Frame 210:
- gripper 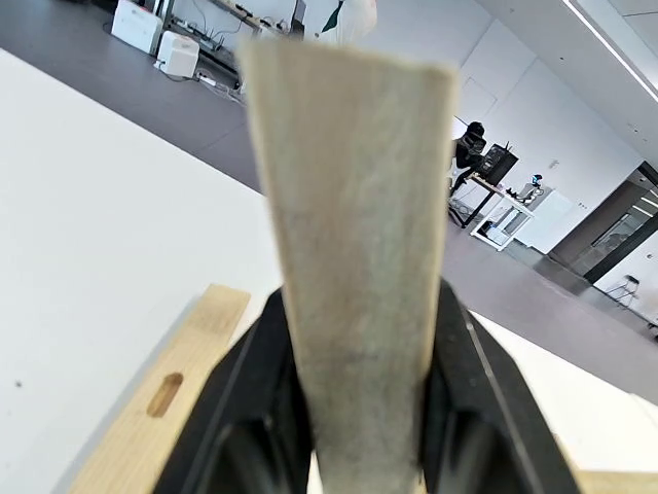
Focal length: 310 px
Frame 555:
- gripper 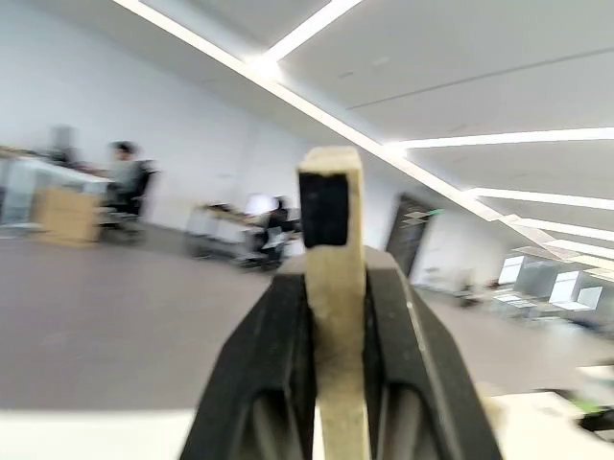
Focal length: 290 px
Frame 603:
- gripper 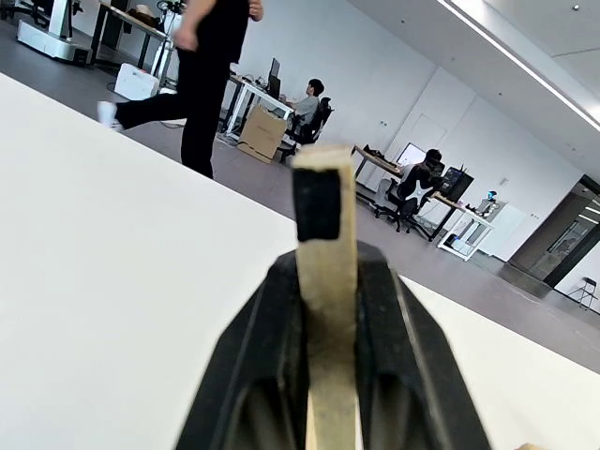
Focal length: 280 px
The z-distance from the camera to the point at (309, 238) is 0.062 meters.
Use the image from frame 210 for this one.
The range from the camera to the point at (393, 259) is 0.052 meters.
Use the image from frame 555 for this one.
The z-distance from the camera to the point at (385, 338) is 0.057 meters.
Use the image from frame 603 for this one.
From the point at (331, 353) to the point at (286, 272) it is 0.024 meters.
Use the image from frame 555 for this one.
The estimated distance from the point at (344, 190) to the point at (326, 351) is 0.041 meters.
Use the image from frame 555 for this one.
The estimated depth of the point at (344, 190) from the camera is 0.061 meters.
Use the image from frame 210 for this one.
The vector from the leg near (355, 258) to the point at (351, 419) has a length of 0.032 meters.
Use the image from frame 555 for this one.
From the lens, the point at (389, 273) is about 0.074 meters away.
